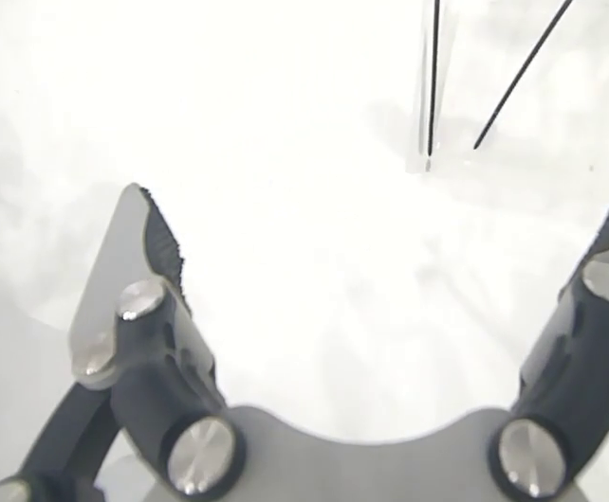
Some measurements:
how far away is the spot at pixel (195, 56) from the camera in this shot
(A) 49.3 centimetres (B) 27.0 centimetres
B
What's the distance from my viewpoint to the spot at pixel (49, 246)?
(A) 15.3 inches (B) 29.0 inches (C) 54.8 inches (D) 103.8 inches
A
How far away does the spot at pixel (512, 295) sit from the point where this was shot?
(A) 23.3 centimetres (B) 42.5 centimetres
A
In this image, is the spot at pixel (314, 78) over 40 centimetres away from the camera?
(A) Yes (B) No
B
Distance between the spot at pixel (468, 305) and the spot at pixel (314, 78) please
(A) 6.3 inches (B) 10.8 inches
A
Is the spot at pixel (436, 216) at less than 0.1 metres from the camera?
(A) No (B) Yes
A
